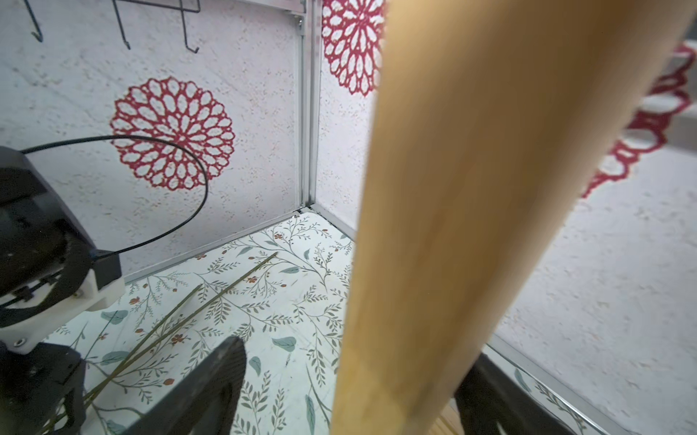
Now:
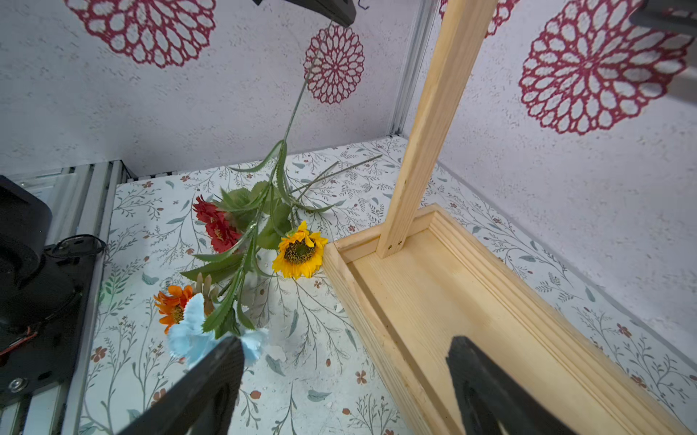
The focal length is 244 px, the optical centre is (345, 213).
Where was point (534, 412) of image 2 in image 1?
on the gripper
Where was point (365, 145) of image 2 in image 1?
[255, 238]
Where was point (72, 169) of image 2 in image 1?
out of view
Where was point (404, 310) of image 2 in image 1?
out of view
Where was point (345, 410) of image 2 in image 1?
out of view
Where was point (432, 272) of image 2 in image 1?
out of view
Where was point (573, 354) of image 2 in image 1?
out of view
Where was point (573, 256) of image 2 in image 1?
[578, 381]
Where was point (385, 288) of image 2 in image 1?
out of view
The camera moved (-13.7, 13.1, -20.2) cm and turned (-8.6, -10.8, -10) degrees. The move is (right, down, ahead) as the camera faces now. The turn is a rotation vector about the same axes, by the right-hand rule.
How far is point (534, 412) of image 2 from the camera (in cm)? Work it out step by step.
Match in image 1: it moves with the camera, so can't triangulate
Depth by eye ≈ 6.1 cm
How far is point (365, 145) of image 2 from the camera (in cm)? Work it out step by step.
Match in image 1: (255, 238)
Lens distortion: small
With the camera's turn undone = (255, 238) rotated by (8.6, 10.8, 10) degrees = (305, 190)
Shift in x = 305 - 365 = -60 px
Pixels from centre = 305 - 345 = -40 px
Depth = (focal length × move right - pixels from centre × move ahead) / shift = (244 × (-13.7) - (-40) × (-20.2)) / (-60) = (-3342.8 - 808) / (-60) = -4150.8 / (-60) = 69.2 cm
